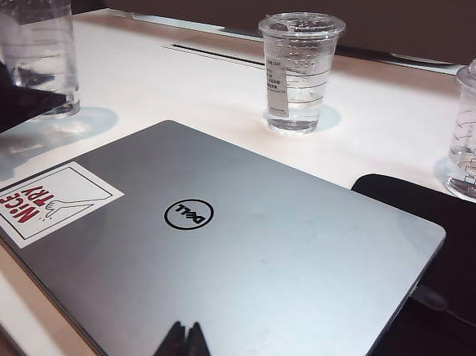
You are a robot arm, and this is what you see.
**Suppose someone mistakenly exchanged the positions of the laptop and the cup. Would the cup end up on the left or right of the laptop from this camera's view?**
right

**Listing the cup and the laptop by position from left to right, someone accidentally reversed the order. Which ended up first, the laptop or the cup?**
the laptop

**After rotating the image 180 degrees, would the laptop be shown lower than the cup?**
no

